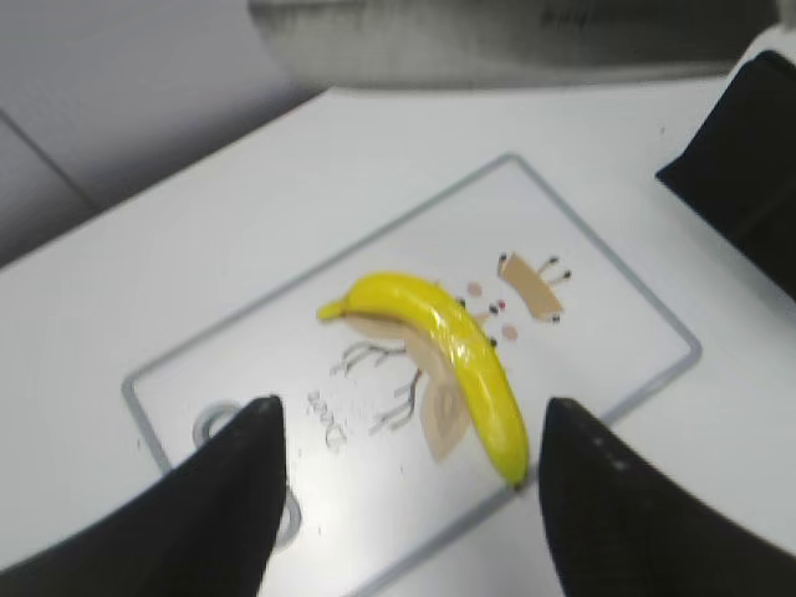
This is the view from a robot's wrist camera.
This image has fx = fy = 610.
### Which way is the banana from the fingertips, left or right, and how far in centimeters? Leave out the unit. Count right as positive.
-0.4

